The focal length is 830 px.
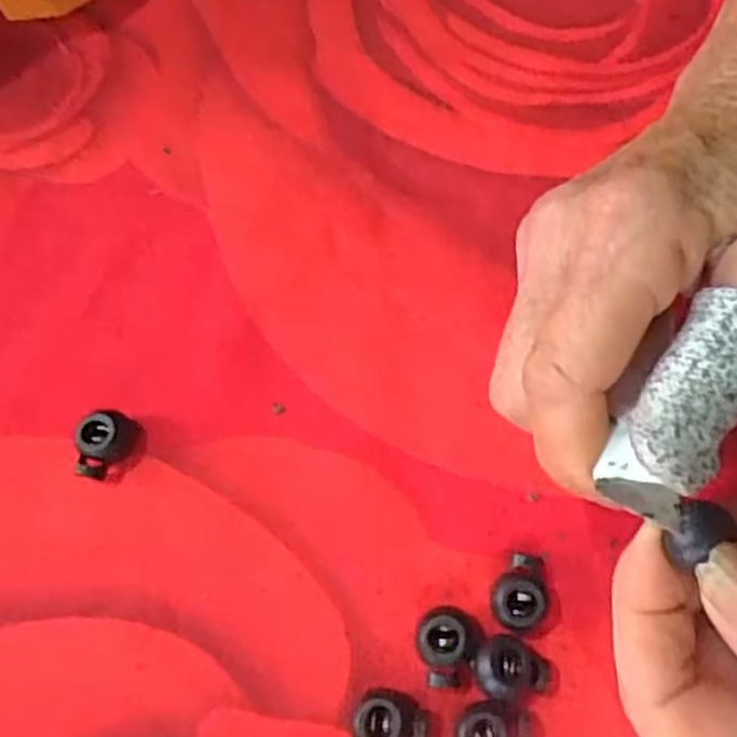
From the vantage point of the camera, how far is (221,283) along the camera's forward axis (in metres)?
0.27

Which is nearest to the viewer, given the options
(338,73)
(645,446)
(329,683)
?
(645,446)

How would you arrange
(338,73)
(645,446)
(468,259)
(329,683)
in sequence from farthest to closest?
(338,73) → (468,259) → (329,683) → (645,446)

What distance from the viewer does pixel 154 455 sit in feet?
0.82

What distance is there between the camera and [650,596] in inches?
6.96

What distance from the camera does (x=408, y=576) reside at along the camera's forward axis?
23.4cm

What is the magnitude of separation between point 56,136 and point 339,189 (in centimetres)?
10.1

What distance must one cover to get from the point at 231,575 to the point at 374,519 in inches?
1.65

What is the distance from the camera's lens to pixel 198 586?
0.788 ft

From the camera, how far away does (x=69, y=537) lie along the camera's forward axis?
0.813 feet

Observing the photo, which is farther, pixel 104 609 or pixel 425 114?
pixel 425 114

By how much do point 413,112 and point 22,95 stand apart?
0.452 feet

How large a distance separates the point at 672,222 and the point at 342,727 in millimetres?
154

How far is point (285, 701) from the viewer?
23.2cm

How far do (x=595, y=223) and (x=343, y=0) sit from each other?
6.63 inches

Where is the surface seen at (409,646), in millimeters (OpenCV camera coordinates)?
(12, 74, 231)

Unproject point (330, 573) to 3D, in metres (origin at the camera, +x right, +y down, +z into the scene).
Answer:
(-0.010, 0.056, 0.237)

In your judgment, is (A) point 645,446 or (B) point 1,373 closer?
(A) point 645,446

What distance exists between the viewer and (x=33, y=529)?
251mm

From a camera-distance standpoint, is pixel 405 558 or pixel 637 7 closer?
pixel 405 558

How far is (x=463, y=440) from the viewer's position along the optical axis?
239 millimetres

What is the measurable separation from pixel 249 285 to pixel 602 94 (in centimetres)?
13.4

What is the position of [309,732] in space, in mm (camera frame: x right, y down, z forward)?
(-14, 94, 229)
